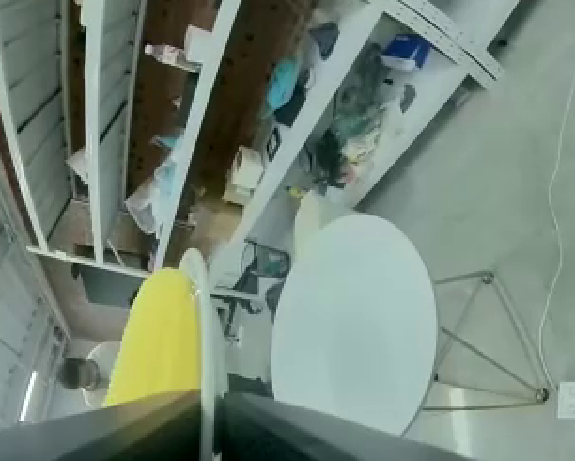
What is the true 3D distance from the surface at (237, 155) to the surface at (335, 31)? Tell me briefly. 2.4 feet or so.
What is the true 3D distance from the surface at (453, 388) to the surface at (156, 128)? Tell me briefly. 6.3 feet or so.
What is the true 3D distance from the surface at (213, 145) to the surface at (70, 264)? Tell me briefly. 7.4 feet or so.
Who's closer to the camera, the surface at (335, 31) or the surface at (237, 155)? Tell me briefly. Should be the surface at (335, 31).
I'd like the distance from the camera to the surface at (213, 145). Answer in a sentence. The surface at (213, 145) sits about 5.7 feet away.
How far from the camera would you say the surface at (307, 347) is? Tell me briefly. About 2.2 feet.
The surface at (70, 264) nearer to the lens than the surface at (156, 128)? No.
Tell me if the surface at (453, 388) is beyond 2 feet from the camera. Yes.
